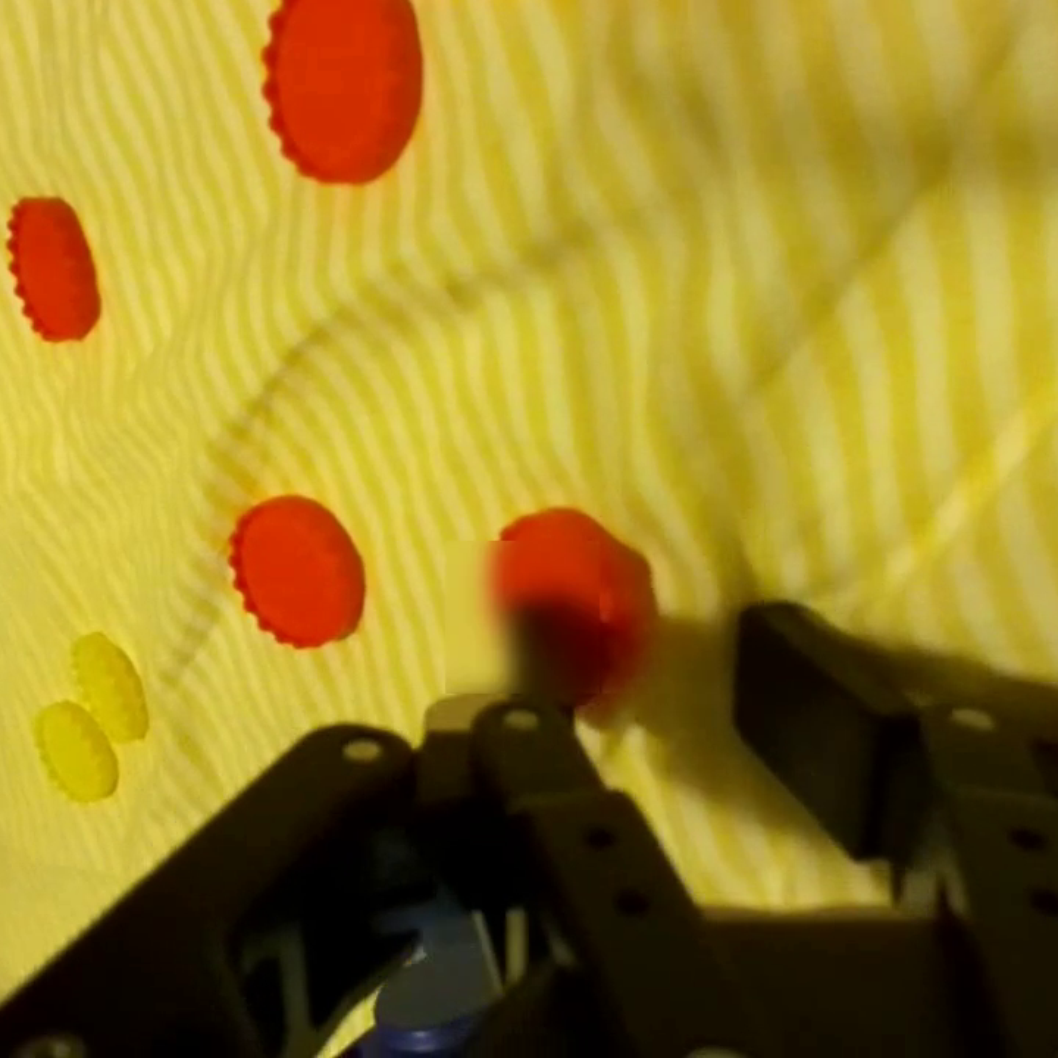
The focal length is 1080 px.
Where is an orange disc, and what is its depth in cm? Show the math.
Position in the image: (572, 603)
Edge pixels: (540, 512), (618, 688)
Span in pixels = sqrt((618 - 540)^2 + (688 - 512)^2) = 193 px
Real span: about 3.1 cm
Distance from the camera = focal length * real span / span in pixels = 1080 * 3.1 / 193 = 17.3 cm
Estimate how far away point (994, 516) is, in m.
0.124
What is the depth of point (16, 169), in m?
0.251
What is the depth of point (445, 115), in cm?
16.2
